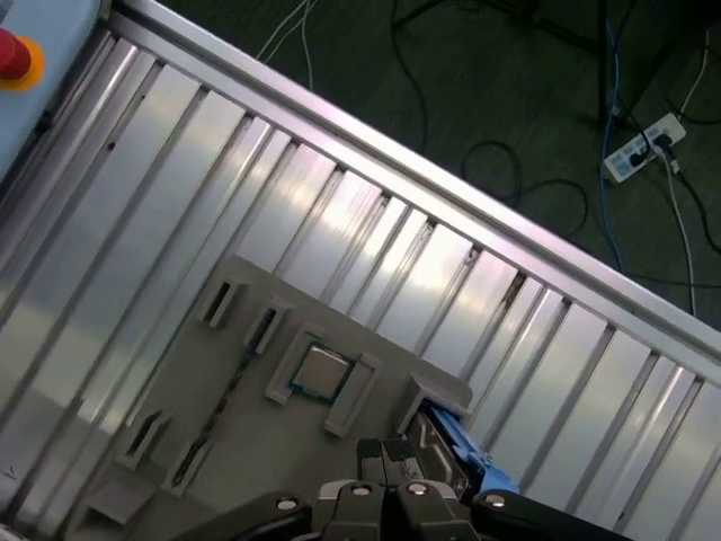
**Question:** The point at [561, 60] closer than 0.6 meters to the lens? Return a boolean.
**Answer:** False

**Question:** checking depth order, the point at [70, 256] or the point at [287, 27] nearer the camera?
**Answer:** The point at [70, 256]

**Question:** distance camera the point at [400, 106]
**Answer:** 1.183 meters

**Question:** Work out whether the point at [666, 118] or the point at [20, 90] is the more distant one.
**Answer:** The point at [666, 118]

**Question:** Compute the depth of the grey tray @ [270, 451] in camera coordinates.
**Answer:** 0.323 meters

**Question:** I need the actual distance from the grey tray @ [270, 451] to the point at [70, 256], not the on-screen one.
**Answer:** 0.209 meters

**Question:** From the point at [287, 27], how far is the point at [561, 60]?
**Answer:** 0.738 meters

